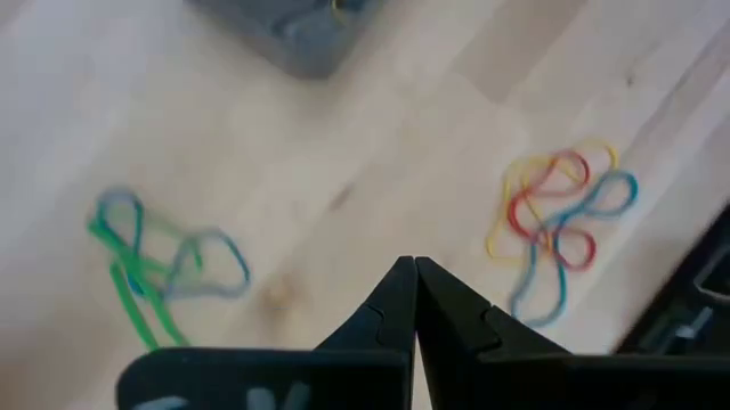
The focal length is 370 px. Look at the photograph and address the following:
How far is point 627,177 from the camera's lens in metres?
0.278

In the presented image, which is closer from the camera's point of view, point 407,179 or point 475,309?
point 475,309

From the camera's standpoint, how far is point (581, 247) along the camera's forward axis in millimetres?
274

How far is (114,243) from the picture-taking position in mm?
242

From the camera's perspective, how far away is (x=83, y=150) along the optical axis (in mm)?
241

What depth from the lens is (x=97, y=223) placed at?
0.241 m

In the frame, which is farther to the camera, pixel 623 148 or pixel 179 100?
pixel 623 148

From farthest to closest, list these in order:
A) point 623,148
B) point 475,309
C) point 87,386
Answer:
point 623,148 → point 87,386 → point 475,309

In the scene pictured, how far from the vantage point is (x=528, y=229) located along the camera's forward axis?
27.0 cm

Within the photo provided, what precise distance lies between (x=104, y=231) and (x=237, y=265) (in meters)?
0.089

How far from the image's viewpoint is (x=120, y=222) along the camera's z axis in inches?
9.56

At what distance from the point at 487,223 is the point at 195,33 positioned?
24.2 centimetres

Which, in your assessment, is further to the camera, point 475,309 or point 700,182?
point 700,182

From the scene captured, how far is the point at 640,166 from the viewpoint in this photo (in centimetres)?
27.9

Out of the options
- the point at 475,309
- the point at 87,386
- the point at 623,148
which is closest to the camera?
the point at 475,309

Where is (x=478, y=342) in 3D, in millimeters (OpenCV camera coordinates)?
(18, 22, 60)

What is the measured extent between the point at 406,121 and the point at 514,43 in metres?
0.100

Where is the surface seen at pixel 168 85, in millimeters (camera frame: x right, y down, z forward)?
(-134, -83, 246)

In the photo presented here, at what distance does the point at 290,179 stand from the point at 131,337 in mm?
149

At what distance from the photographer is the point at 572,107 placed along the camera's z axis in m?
0.273

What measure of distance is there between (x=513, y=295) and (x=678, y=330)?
130 mm

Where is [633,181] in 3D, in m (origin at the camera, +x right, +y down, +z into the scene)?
(0.202, -0.021, 0.278)

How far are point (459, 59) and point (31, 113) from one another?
0.289m
